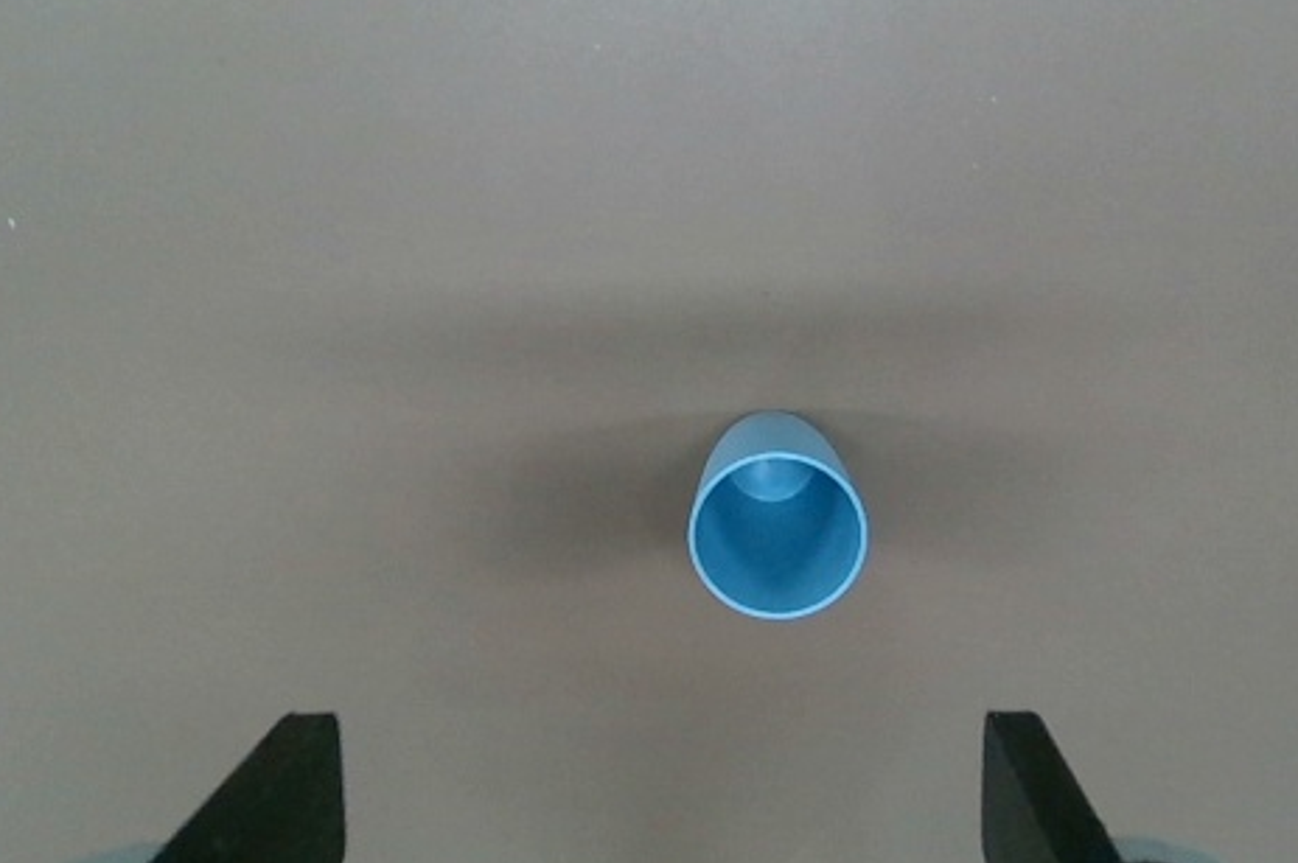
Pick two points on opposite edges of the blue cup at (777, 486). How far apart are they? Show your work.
Physical size ≈ 10.1 cm
Endpoints: (777, 413), (777, 620)
Size in the image = 620 - 413 = 207 px
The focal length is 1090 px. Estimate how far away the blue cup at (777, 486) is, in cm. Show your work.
Depth = focal length * physical size / size in the image = 1090 * 10.1 / 207 = 53.2 cm
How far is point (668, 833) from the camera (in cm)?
63.0
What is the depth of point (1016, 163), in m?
0.54
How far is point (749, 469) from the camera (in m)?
0.58
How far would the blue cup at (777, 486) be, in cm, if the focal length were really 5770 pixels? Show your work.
Depth = focal length * physical size / size in the image = 5770 * 10.1 / 207 = 281.5 cm
